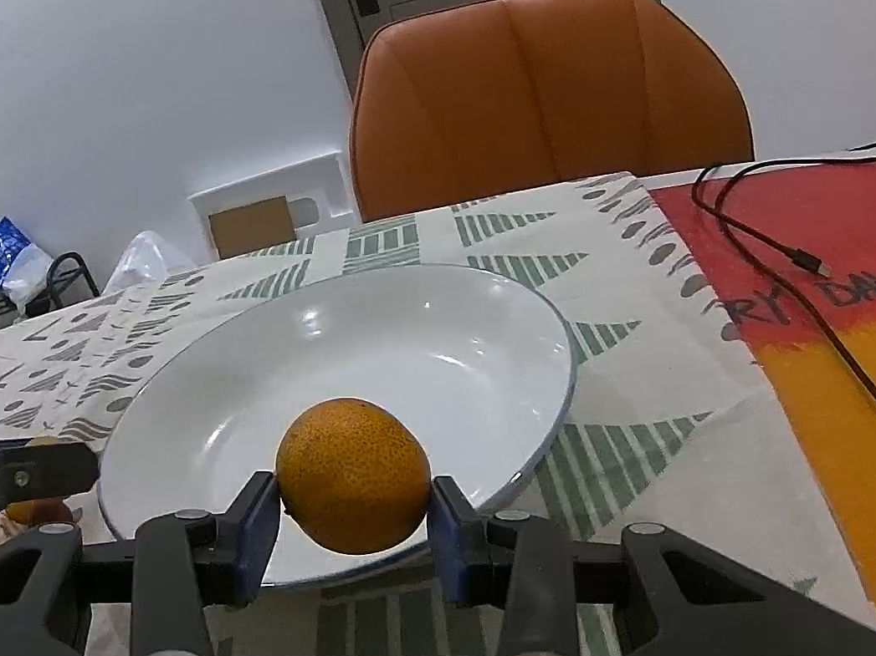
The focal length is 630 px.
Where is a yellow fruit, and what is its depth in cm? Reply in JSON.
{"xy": [355, 478], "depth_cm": 12.3}
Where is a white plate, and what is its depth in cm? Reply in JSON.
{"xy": [466, 353], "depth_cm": 28.9}
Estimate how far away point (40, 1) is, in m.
1.509
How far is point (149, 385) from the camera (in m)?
0.306
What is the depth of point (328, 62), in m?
1.565
